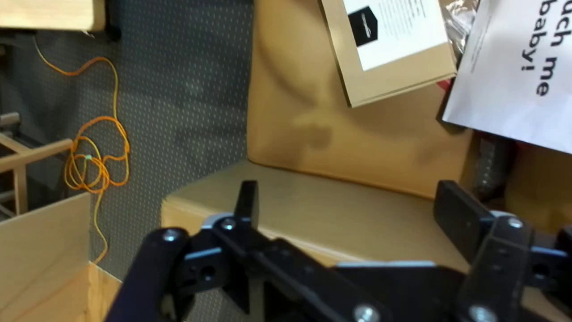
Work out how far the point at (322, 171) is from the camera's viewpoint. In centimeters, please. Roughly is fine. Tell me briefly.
Somewhere near 66 centimeters.
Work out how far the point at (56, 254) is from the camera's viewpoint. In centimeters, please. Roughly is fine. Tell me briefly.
Somewhere near 166 centimeters.
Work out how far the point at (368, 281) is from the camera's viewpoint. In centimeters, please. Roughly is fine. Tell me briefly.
Somewhere near 9 centimeters.
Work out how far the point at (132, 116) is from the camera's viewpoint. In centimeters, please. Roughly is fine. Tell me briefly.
Somewhere near 142 centimeters.
